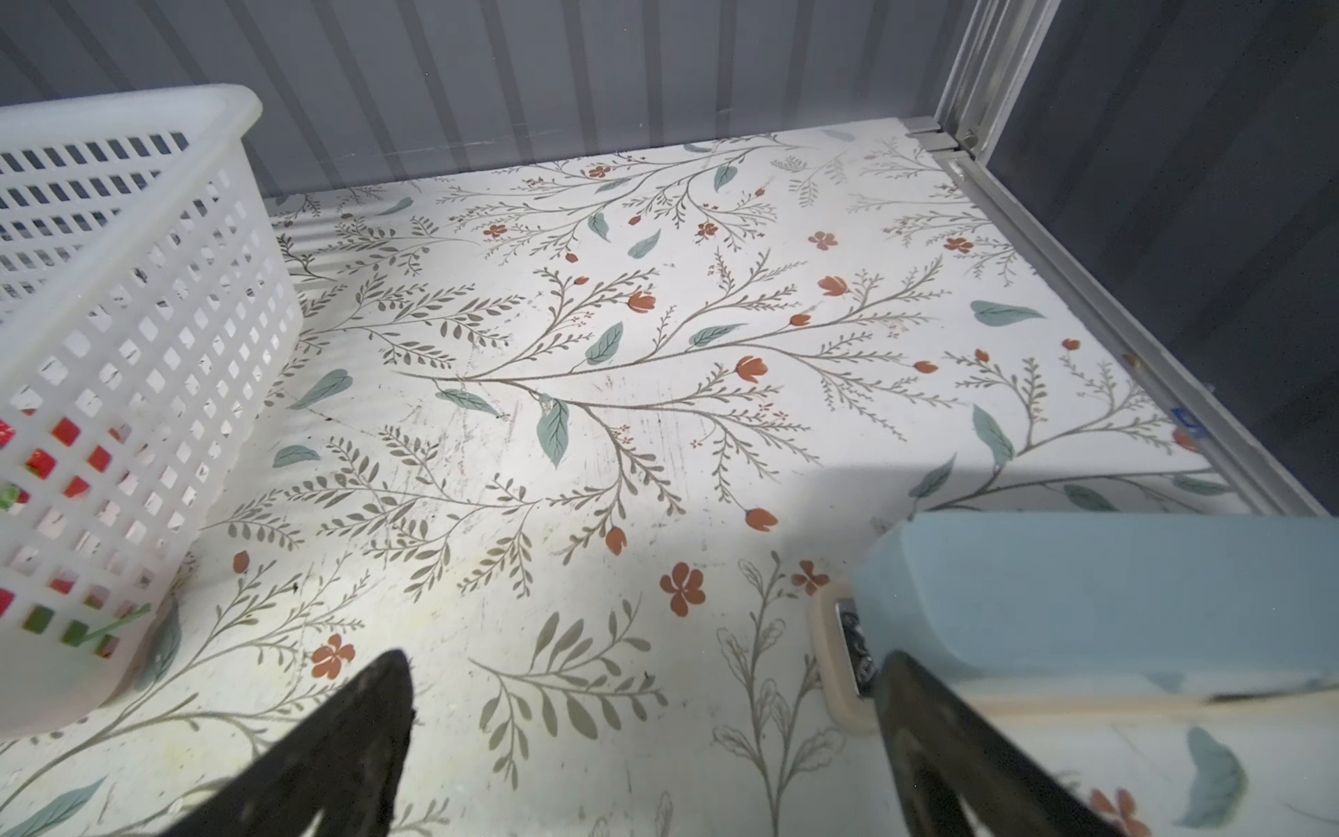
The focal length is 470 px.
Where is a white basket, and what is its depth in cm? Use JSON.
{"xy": [150, 318], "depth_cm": 16.8}
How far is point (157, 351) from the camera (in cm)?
17.3
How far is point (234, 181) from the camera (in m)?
0.20
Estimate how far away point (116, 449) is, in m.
0.16
